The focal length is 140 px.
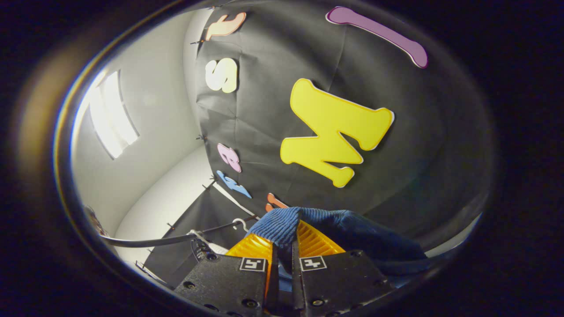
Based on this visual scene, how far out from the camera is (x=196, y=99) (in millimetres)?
672

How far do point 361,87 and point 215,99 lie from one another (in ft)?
2.062

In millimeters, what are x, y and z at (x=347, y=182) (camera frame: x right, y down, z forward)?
(220, 78, 441)

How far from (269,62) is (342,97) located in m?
0.257

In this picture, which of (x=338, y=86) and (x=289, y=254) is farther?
(x=338, y=86)

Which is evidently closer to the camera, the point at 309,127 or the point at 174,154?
the point at 309,127

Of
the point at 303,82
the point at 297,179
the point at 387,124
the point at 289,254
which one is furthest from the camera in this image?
the point at 297,179

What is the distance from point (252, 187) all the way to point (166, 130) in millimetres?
1704

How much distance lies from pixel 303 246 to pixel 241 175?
809 millimetres

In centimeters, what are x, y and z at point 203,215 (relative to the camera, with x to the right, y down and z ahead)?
(-75.1, 57.3, 108.2)

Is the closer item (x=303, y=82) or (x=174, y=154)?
(x=303, y=82)

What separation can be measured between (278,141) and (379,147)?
1.124ft

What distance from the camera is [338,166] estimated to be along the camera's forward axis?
1.404 ft

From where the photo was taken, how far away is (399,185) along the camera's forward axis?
32.7 cm

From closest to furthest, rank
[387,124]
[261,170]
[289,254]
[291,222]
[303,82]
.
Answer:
1. [289,254]
2. [291,222]
3. [387,124]
4. [303,82]
5. [261,170]

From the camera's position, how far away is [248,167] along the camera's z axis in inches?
29.03

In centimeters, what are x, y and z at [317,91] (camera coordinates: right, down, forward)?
(9.2, -21.1, 32.2)

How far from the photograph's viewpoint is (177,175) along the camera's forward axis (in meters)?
1.603

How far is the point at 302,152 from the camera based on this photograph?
1.560ft

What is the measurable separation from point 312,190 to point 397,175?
1.123 feet

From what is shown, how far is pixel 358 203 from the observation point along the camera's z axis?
46.8 cm

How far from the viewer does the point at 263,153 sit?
601 millimetres

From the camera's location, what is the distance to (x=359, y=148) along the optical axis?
1.161 ft
